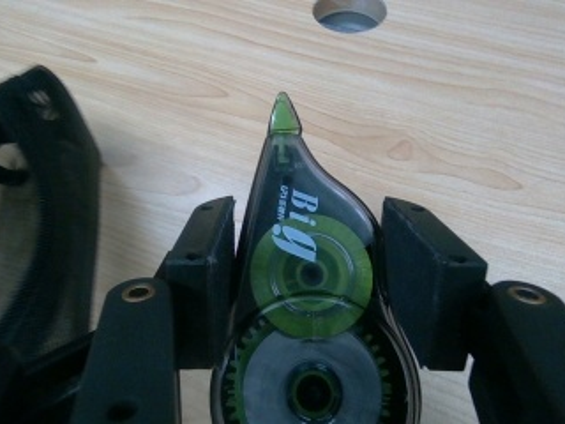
Input: Given 0.03 m, is the correction-tape dispenser at pixel (x=302, y=292) nearer the camera than that? Reply YES or NO.
Output: NO
Input: How much extra depth does point (x=474, y=98) have over point (x=511, y=267)?
Output: 0.050 m
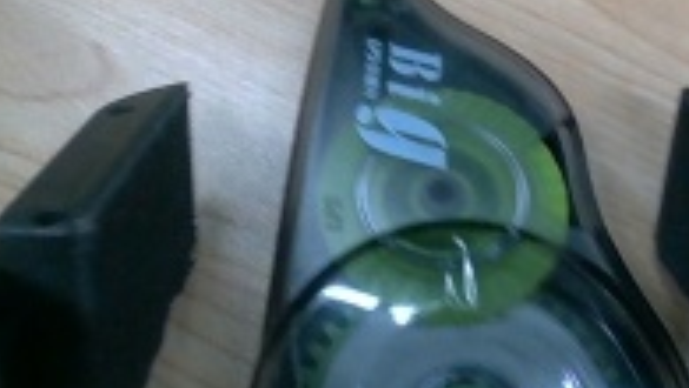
Input: Given 0.17 m, is point (x=224, y=19) nearer the camera than that? Reply YES or NO.
Output: YES
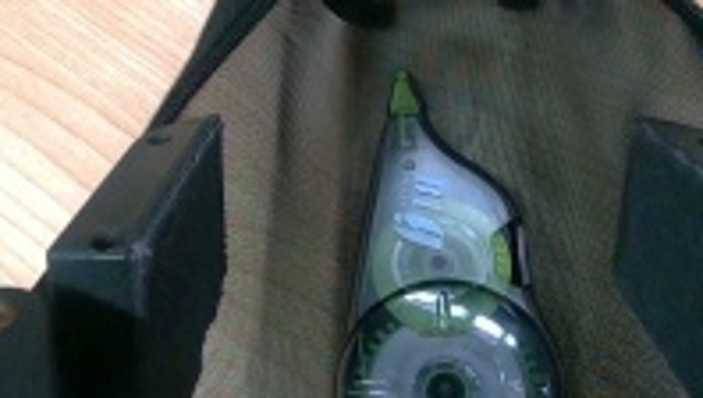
Input: Given 0.025 m, is point (x=30, y=371) nearer the camera than that? Reply YES or NO.
Output: NO
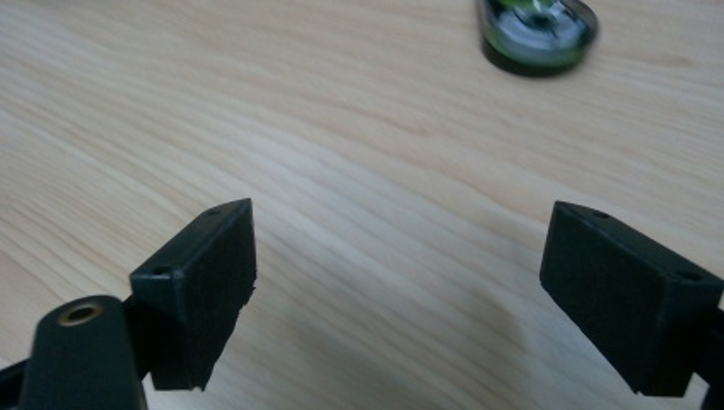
Input: Given 0.4 m, is the tape dispenser at pixel (x=537, y=29) nearer the camera than that? Reply YES or NO.
Output: YES
